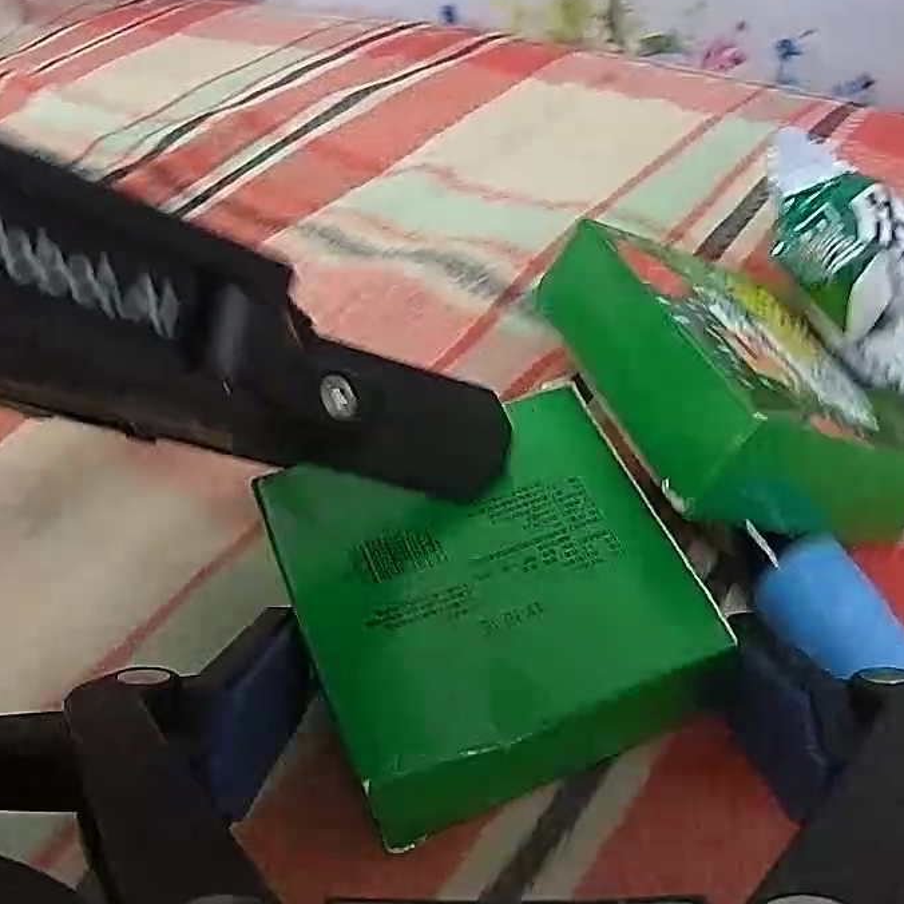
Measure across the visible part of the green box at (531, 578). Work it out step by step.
True span ≈ 5.0 cm
Edge pixels: (317, 668), (660, 524)
Span in the image = sqrt((660 - 317)^2 + (668 - 524)^2) = 372 px
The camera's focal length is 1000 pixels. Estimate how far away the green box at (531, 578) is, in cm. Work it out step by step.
Depth = focal length * true span / span in the image = 1000 * 5.0 / 372 = 13.4 cm
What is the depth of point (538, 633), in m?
0.124
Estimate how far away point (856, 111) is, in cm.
31.2
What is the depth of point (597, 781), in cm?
14.5
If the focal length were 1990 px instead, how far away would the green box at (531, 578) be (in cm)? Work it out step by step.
Depth = focal length * true span / span in the image = 1990 * 5.0 / 372 = 26.7 cm
